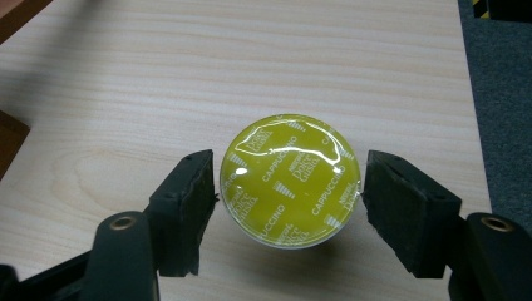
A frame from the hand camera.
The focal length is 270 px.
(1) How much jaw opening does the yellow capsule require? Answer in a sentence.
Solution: The span of the yellow capsule from edge to edge is 4 cm.
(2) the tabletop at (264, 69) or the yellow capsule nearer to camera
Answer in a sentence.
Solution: The nearer to the camera, of the tabletop and the yellow capsule, is the yellow capsule.
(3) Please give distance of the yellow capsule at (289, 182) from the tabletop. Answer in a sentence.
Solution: Between the yellow capsule and the tabletop, the distance is 10 cm.
